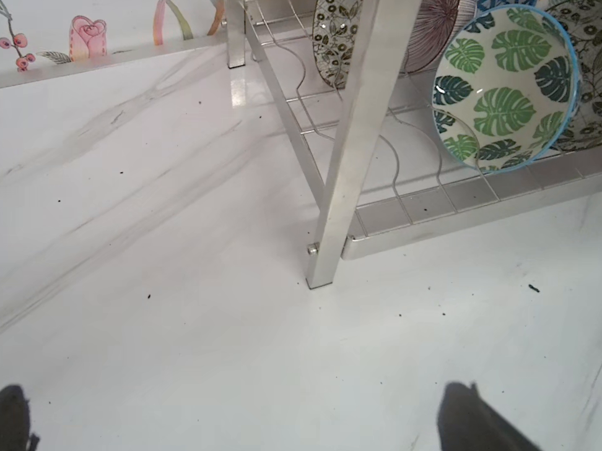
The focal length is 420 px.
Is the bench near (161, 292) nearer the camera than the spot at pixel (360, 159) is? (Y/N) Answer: N
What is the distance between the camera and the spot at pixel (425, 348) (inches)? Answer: 13.5
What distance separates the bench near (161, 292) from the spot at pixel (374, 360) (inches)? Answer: 6.8
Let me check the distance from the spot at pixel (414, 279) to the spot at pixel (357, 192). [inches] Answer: 5.5
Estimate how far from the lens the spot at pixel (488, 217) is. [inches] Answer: 14.0
